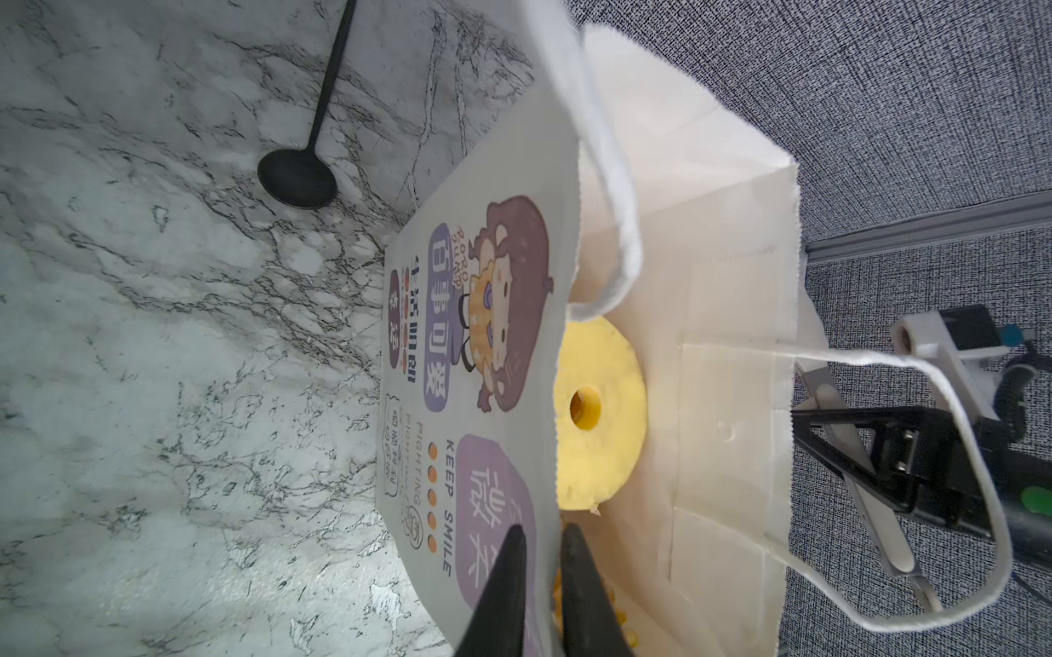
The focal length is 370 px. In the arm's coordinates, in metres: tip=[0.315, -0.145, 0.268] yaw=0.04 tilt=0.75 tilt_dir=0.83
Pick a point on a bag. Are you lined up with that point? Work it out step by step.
Bag: at (484, 279)
Where the gripper would land if it went straight down: (472, 497)
Gap right in the picture: about 0.000 m
Gap up in the picture: about 0.069 m
Picture right, in the arm's axes = (cos(yaw), sin(yaw)) = (cos(0.04), sin(0.04)) = (0.999, 0.040)
Picture up, in the arm's axes = (-sin(yaw), cos(yaw)) = (-0.040, 0.999)
Move = gap right * picture right + gap up * picture up = 0.000 * (0.999, 0.040) + 0.069 * (-0.040, 0.999) = (-0.003, 0.069) m
New position = tip + move = (0.315, -0.145) + (-0.003, 0.069) = (0.312, -0.076) m
Length of the move = sqrt((-0.003)^2 + 0.069^2) = 0.069 m
Lined up (within 0.02 m)? 0.069 >= 0.02, so no
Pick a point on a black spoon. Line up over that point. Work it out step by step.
Black spoon: at (297, 179)
Where the gripper would land if it went straight down: (472, 497)
Gap right in the picture: about -0.051 m
Gap up in the picture: about 0.168 m
Picture right, in the arm's axes = (cos(yaw), sin(yaw)) = (cos(0.04), sin(0.04)) = (0.999, 0.040)
Picture up, in the arm's axes = (-sin(yaw), cos(yaw)) = (-0.040, 0.999)
Move = gap right * picture right + gap up * picture up = -0.051 * (0.999, 0.040) + 0.168 * (-0.040, 0.999) = (-0.058, 0.166) m
New position = tip + move = (0.315, -0.145) + (-0.058, 0.166) = (0.257, 0.021) m
Length of the move = sqrt((-0.058)^2 + 0.166^2) = 0.176 m
Lined up to begin with (within 0.02 m)? 0.176 >= 0.02, so no
